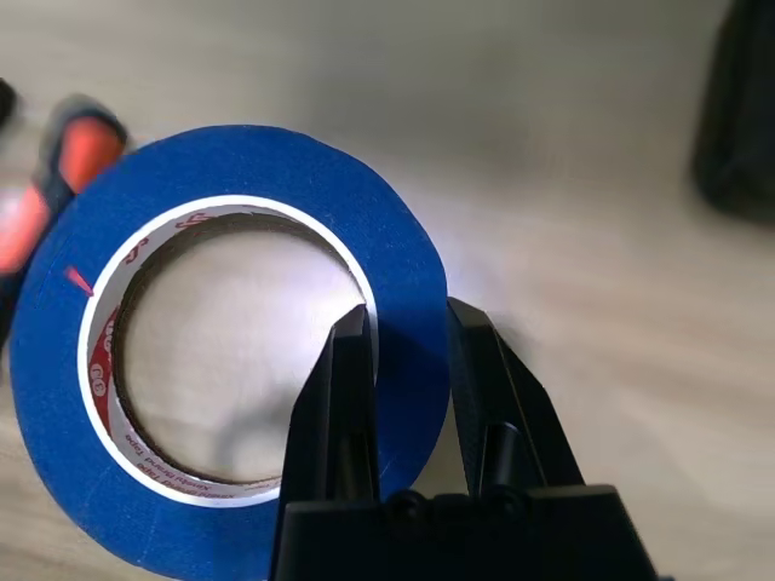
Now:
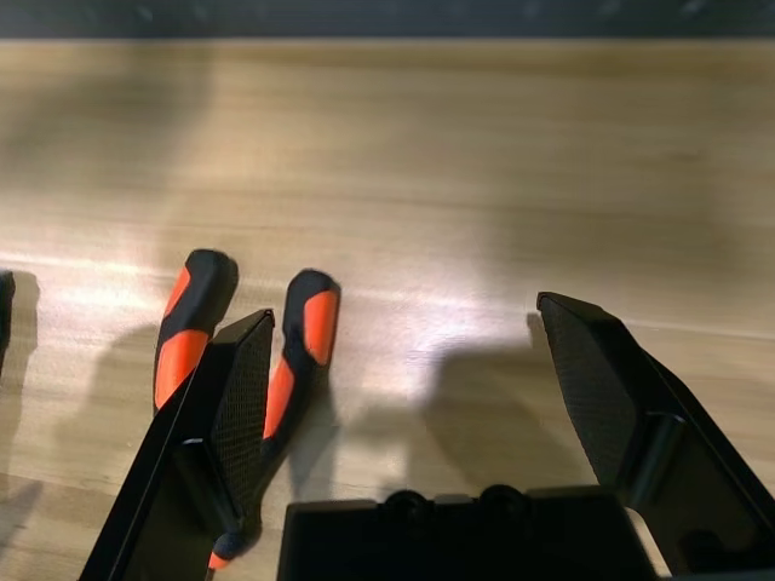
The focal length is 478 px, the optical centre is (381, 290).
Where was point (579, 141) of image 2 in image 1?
out of view
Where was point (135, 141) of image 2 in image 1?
out of view
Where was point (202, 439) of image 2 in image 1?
on the gripper
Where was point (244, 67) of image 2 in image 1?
out of view
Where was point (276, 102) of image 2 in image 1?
out of view
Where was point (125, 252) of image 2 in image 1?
out of view
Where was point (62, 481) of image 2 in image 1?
out of view
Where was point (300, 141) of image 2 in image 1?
out of view
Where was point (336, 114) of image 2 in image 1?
out of view
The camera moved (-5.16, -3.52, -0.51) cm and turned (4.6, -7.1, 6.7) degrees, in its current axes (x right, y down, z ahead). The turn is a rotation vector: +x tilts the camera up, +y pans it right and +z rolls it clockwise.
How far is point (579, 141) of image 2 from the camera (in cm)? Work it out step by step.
Match in image 1: out of view, so can't triangulate
Estimated depth ≈ 16.1 cm
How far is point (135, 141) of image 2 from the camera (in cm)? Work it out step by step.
Match in image 1: out of view, so can't triangulate
Estimated depth ≈ 19.0 cm
